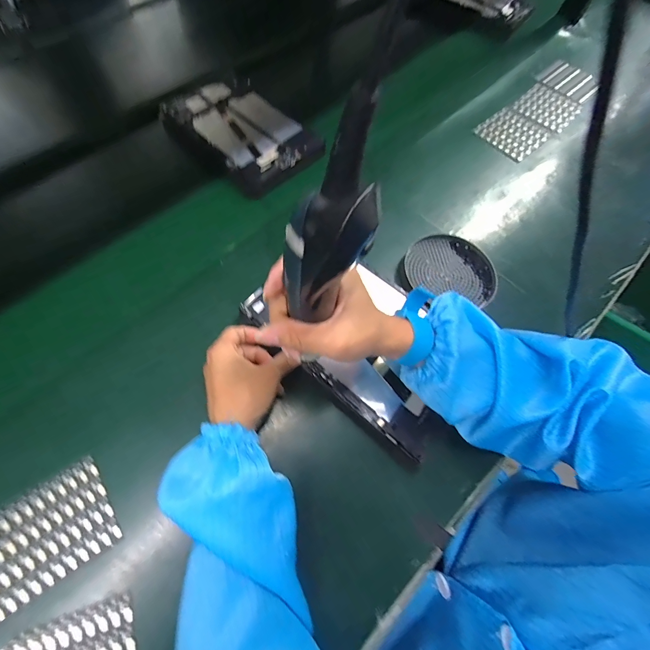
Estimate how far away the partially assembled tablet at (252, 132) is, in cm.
52.2
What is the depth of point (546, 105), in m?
0.58
